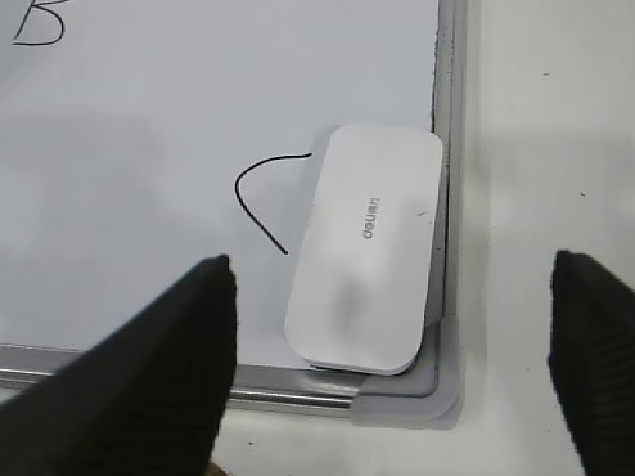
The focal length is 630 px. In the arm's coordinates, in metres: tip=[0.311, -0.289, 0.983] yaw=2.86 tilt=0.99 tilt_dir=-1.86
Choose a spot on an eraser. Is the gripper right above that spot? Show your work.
Eraser: at (365, 247)
Spot straight below the gripper: (379, 450)
Gap right in the picture ≈ -0.006 m
Gap up in the picture ≈ 0.083 m
Picture right, in the arm's axes = (cos(yaw), sin(yaw)) = (cos(2.86), sin(2.86)) = (-0.961, 0.278)
Picture up, in the arm's axes = (-sin(yaw), cos(yaw)) = (-0.278, -0.961)
Move = gap right × picture right + gap up × picture up = -0.006 × (-0.961, 0.278) + 0.083 × (-0.278, -0.961) = (-0.017, -0.081) m
New position = tip + move = (0.311, -0.289) + (-0.017, -0.081) = (0.294, -0.370) m
Length of the move = √((-0.017)² + (-0.081)²) = 0.083 m
Lined up (within 0.02 m)? 0.083 ≥ 0.02, so no
